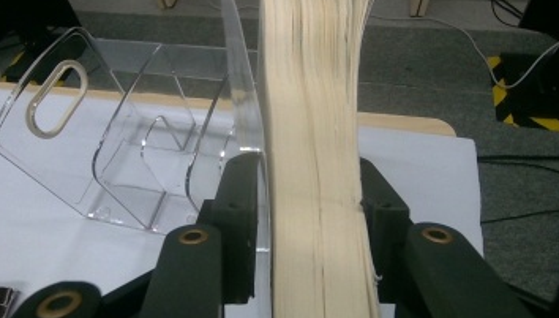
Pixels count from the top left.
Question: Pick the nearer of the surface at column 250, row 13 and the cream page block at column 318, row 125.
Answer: the cream page block at column 318, row 125

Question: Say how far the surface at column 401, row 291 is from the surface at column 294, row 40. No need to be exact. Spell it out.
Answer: seven centimetres

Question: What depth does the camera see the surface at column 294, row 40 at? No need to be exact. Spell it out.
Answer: nine centimetres

